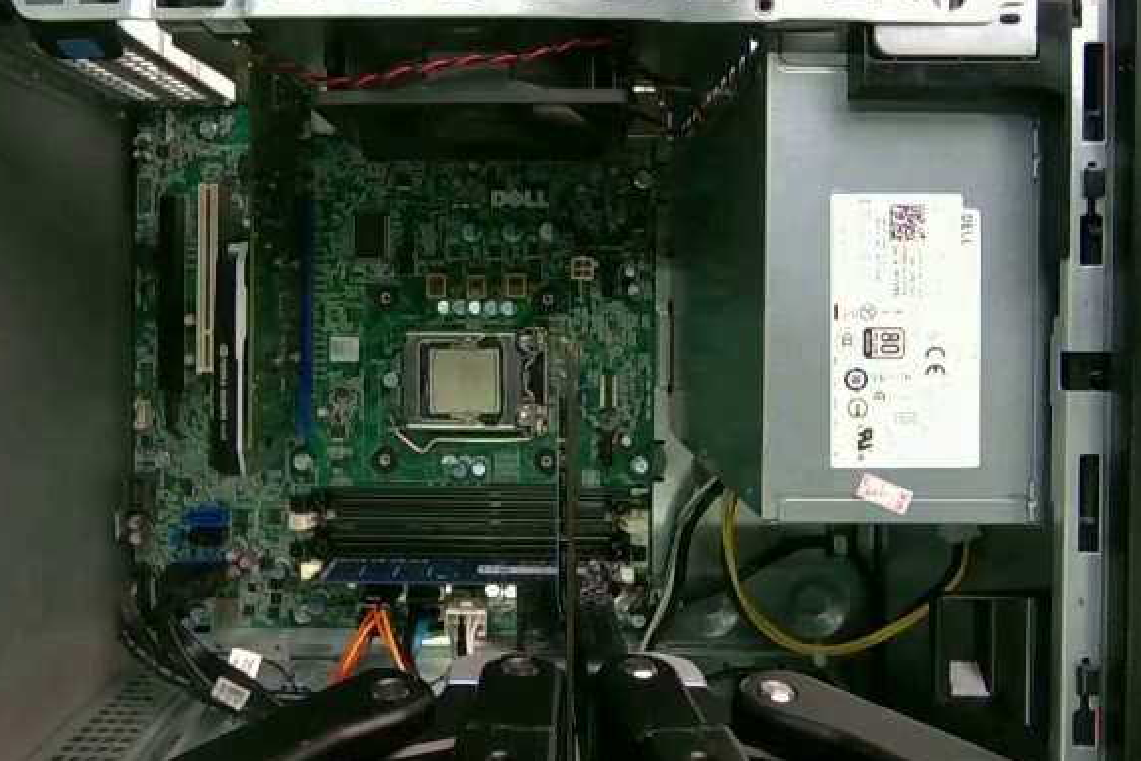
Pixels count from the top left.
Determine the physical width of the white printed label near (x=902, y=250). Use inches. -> Approx. 1.7 inches.
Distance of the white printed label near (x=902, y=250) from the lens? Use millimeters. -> Approx. 221 millimeters.
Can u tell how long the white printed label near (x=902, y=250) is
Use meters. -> Approx. 0.077 meters.
